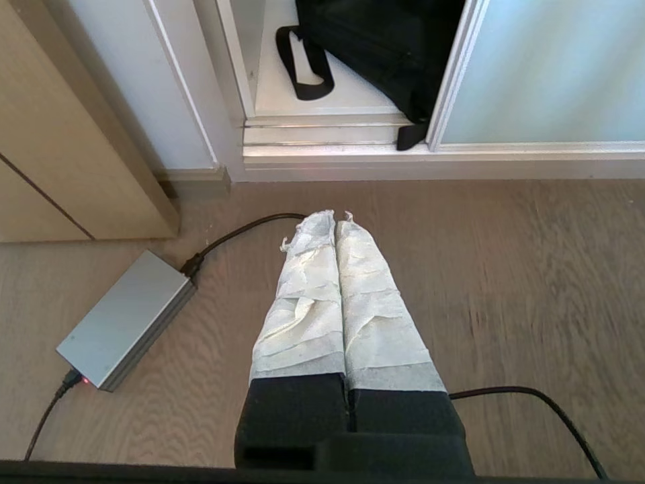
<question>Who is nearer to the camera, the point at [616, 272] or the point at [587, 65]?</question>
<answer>The point at [587, 65]</answer>
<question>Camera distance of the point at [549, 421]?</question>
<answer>~676mm</answer>
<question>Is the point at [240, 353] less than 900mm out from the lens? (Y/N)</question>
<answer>Y</answer>
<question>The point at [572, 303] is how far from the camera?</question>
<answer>~757mm</answer>
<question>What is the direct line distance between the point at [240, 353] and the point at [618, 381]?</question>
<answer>~595mm</answer>
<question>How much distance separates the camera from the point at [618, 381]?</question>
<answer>~702mm</answer>
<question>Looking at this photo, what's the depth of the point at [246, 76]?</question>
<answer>~767mm</answer>
